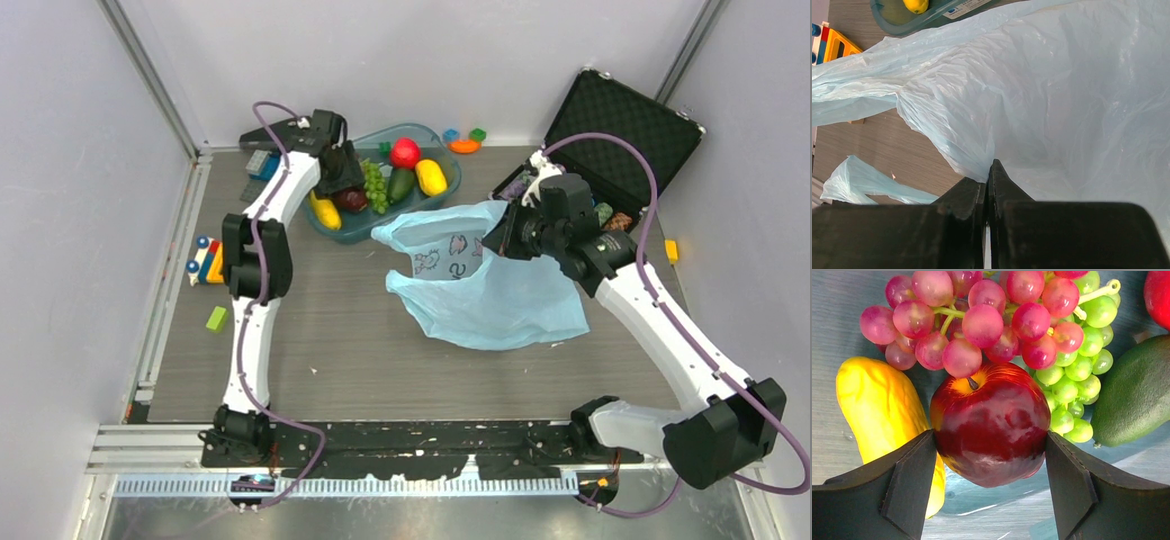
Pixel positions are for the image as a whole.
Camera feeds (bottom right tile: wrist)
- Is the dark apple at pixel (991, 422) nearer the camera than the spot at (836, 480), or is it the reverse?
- the spot at (836, 480)
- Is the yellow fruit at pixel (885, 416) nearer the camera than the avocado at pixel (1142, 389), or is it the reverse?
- the yellow fruit
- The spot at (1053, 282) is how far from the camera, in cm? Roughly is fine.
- 11 cm
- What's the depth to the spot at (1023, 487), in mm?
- 232 mm
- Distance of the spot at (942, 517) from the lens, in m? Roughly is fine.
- 0.22 m
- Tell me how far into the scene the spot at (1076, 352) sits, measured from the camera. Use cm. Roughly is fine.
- 15 cm
